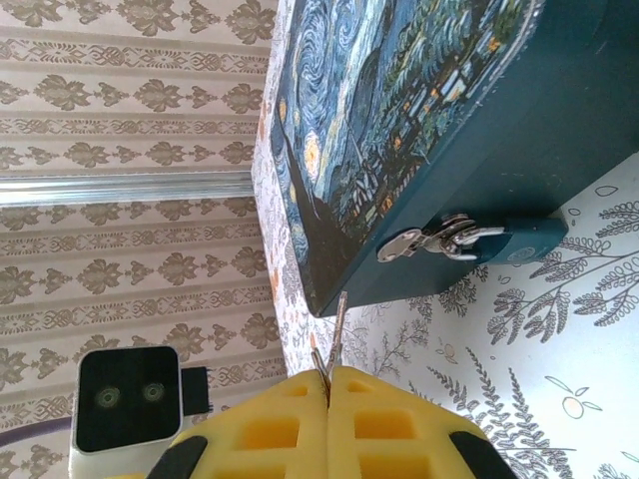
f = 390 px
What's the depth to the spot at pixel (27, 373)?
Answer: 60.5 cm.
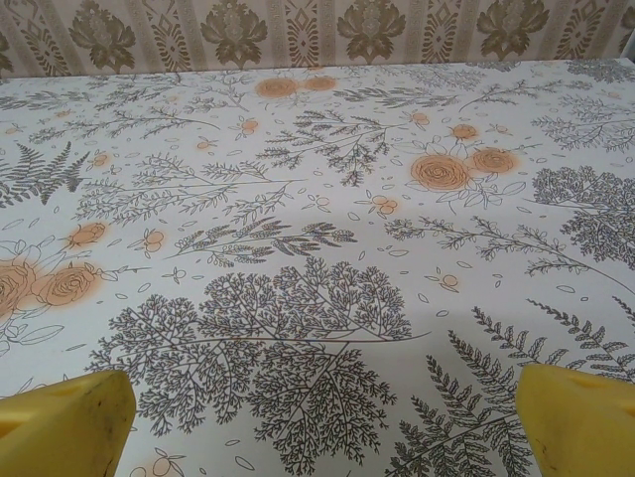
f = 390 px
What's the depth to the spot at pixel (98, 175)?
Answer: 28.2 cm.
